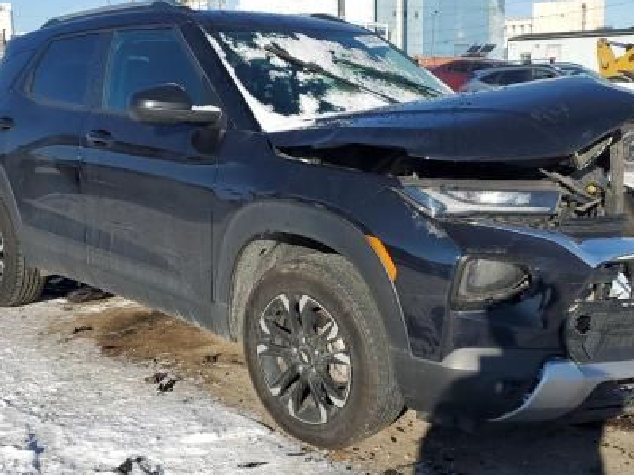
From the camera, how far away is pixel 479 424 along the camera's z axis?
116 inches

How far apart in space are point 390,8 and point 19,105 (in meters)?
58.6

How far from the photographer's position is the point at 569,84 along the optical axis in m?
3.54

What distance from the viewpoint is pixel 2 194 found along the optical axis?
210 inches

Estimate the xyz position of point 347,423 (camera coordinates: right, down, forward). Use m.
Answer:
(0.12, 0.74, 3.22)

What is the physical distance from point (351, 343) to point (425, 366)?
0.33 metres

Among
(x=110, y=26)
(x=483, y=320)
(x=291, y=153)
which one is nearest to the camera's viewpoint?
(x=483, y=320)

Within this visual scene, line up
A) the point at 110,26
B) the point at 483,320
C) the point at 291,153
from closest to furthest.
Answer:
the point at 483,320
the point at 291,153
the point at 110,26

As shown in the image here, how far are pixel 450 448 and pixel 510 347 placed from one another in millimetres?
811

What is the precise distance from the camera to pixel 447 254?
9.39 ft

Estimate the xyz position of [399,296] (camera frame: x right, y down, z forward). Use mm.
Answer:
(304, 217, 2972)

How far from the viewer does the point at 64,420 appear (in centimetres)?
379

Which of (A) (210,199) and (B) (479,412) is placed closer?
(B) (479,412)

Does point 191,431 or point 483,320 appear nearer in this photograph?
point 483,320

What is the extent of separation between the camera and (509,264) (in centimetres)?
287

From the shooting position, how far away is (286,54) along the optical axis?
13.9 feet

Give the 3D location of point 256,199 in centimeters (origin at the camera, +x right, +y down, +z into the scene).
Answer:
(-26, -16, 349)

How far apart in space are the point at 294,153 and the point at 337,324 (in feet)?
2.53

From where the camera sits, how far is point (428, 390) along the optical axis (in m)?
2.94

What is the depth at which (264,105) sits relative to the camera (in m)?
3.80

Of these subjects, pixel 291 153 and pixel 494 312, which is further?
pixel 291 153

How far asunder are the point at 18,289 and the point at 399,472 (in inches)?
129

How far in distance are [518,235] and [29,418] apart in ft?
7.95
